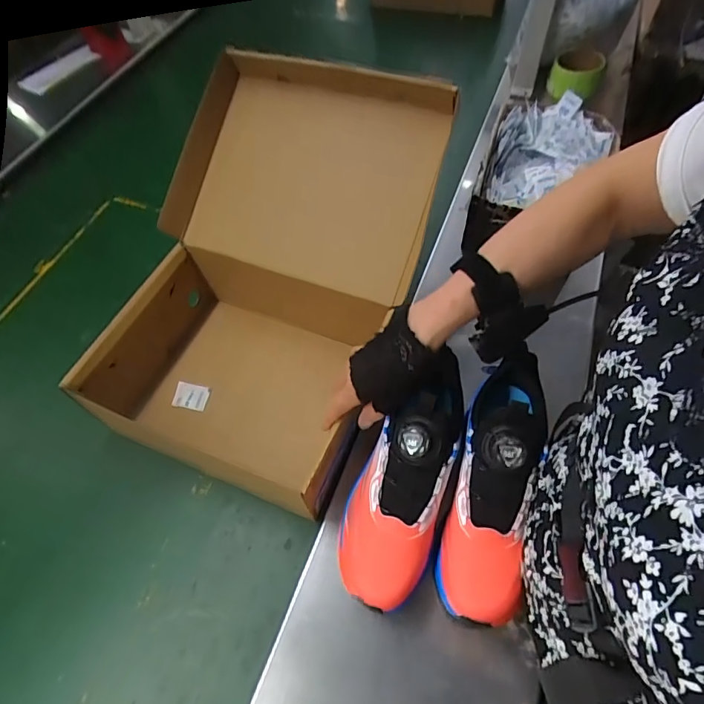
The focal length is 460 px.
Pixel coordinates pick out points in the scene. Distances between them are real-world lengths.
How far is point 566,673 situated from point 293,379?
1.400 feet

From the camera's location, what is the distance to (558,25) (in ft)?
2.590

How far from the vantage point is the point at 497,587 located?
0.402 metres

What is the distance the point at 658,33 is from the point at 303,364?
106.0 cm

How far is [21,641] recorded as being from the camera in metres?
0.470

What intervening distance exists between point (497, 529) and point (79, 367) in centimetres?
45.5

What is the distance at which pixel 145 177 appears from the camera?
3.724ft

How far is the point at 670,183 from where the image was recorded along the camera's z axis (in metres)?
0.295

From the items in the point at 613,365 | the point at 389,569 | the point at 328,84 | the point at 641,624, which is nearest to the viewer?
the point at 641,624

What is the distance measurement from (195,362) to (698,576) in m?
0.565

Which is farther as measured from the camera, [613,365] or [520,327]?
[520,327]

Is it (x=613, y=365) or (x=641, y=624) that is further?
(x=613, y=365)

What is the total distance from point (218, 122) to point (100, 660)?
0.620 metres

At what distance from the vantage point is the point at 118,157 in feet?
3.553

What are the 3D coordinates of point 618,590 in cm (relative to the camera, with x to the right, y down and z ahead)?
(13.1, 11.7, 22.6)

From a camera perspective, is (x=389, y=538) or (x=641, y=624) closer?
(x=641, y=624)

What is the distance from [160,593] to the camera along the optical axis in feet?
1.588

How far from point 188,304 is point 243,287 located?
92 mm

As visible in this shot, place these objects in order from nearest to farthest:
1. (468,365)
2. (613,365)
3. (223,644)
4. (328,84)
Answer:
1. (613,365)
2. (223,644)
3. (328,84)
4. (468,365)

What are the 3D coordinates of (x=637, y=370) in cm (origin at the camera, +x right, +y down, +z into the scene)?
(15.3, 1.0, 24.7)

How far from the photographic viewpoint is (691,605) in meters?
0.191

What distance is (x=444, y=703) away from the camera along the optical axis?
401 mm

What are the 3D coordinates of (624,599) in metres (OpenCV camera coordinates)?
(0.130, 0.118, 0.220)
